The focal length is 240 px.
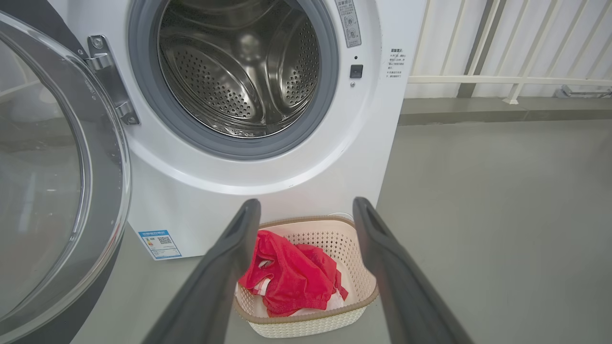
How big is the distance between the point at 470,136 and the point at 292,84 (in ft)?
3.106

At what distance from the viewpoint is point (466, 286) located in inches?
21.05

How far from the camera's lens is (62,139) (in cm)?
25.4

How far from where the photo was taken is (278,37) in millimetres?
608

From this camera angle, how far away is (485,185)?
2.702 ft

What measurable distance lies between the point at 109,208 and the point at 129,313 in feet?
1.319

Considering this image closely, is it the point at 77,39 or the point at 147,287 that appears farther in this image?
the point at 147,287

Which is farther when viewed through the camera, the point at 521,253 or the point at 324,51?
the point at 521,253

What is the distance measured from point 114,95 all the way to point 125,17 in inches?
4.32

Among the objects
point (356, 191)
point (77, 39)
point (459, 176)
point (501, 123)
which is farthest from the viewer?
point (501, 123)

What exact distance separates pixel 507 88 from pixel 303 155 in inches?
59.42

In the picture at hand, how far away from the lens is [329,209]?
559mm

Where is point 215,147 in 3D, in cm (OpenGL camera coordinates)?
(-17.1, 3.8, -44.7)

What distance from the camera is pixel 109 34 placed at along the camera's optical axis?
1.005ft

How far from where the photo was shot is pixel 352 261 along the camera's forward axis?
533 millimetres

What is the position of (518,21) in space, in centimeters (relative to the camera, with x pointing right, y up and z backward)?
(104.3, 72.0, -107.9)

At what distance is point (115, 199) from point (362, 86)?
0.397m

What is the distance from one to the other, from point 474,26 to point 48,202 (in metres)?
1.707

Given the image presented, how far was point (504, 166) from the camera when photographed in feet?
2.990

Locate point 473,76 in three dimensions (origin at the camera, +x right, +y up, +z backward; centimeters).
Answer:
(94.9, 51.7, -128.6)

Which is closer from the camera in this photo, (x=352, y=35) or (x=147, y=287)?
(x=352, y=35)

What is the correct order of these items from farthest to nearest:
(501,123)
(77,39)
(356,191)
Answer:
(501,123) > (356,191) > (77,39)

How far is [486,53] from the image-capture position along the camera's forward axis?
4.032 ft
